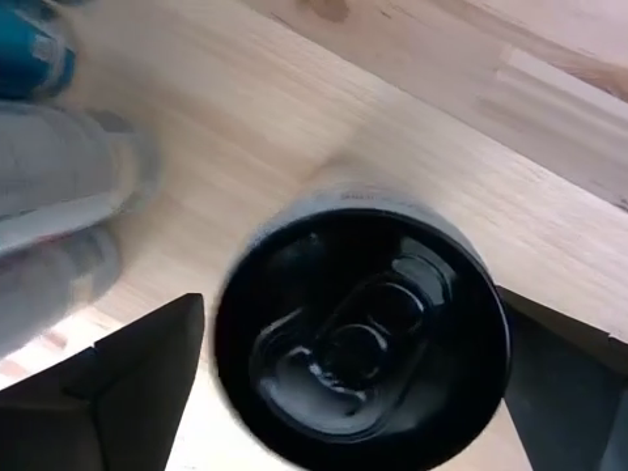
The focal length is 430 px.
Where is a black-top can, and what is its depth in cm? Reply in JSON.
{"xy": [363, 335], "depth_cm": 8.5}
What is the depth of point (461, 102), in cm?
24.8
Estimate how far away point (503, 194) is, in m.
0.214
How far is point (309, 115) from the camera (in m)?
0.220
